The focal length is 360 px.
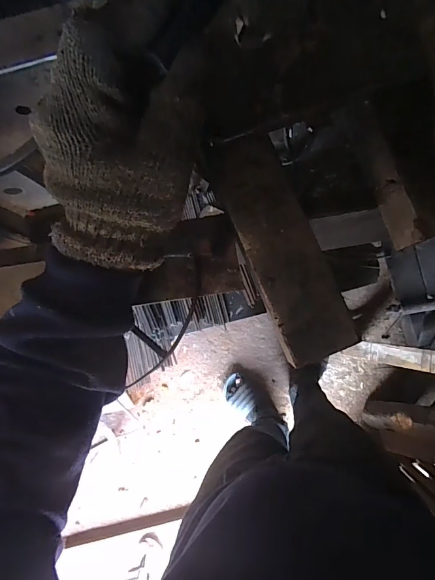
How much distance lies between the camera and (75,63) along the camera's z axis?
0.534 feet

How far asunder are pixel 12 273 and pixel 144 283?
0.123 meters

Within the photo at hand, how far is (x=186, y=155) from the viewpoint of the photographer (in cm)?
19.6

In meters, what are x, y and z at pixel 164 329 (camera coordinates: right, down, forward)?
(-0.120, 0.090, 0.830)

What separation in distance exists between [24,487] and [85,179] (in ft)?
0.589

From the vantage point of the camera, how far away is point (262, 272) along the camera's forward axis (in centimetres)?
25.4

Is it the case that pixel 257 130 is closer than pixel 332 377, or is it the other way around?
pixel 257 130

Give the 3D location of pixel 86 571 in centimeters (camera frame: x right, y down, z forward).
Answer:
(-39.2, 84.1, 109.0)

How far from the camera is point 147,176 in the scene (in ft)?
0.629

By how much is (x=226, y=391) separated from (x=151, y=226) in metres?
1.072

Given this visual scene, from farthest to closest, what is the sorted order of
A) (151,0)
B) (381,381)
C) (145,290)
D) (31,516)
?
1. (381,381)
2. (145,290)
3. (31,516)
4. (151,0)

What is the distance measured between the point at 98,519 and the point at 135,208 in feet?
4.450

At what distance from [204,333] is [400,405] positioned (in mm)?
630

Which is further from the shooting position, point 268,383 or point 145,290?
point 268,383

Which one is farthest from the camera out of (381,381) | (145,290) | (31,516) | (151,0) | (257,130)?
(381,381)

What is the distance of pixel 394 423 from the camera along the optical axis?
1.043m

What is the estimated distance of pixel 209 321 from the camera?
33.66 inches

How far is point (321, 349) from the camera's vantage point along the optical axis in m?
0.248

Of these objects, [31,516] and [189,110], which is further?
[31,516]

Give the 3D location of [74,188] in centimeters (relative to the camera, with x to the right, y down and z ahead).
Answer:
(-7.6, -5.4, 19.4)

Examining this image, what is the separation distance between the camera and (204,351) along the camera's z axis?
4.098ft

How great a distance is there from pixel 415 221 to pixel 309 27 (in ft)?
0.504

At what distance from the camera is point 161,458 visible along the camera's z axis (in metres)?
1.239
